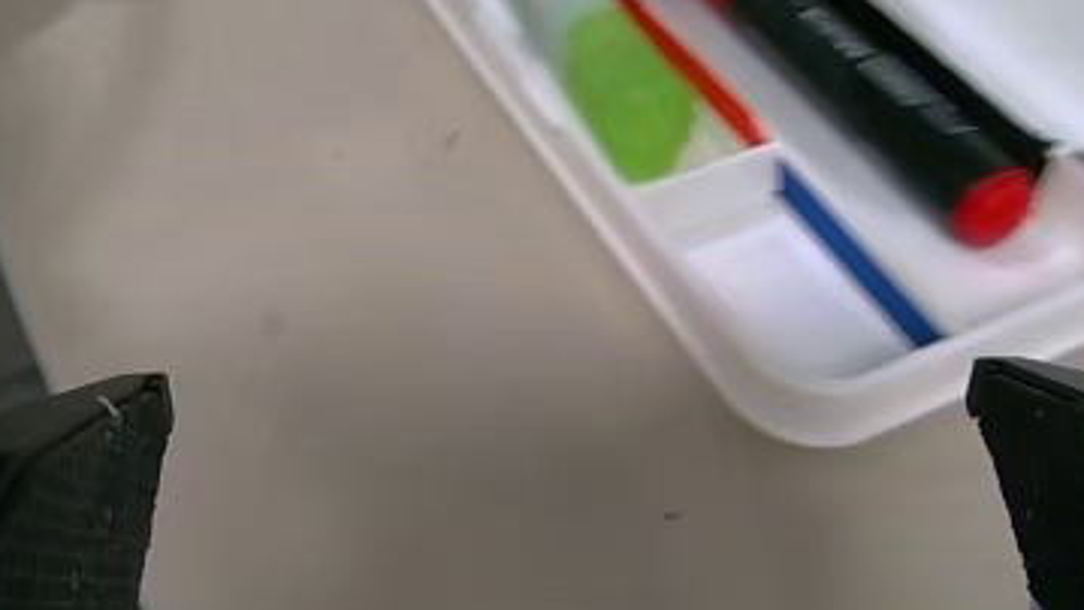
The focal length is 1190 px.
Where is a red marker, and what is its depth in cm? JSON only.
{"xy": [949, 161], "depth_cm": 24.1}
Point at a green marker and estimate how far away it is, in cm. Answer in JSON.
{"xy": [626, 92], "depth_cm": 26.0}
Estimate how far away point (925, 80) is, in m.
0.26
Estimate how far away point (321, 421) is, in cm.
23.0
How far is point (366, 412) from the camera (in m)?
0.23
